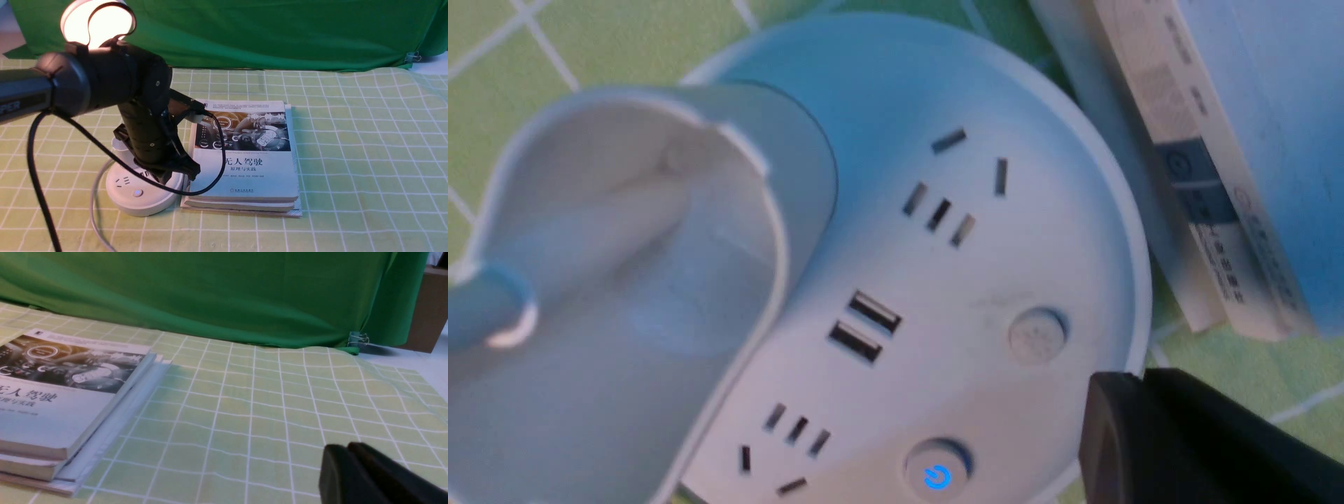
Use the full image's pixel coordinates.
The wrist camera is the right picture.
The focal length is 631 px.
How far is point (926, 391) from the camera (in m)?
0.149
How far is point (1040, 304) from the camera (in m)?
0.142
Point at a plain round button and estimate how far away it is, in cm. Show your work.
Location: (1038, 336)
Opposite edges: (1011, 350), (1060, 323)
Span in the image = √((1060 - 1011)² + (350 - 323)²) = 56 px
True span ≈ 1.2 cm
Distance from the camera = focal length × true span / span in the image = 631 × 1.2 / 56 = 13.5 cm
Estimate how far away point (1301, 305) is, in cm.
13.1
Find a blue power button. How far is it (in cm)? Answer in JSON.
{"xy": [936, 475], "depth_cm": 15.5}
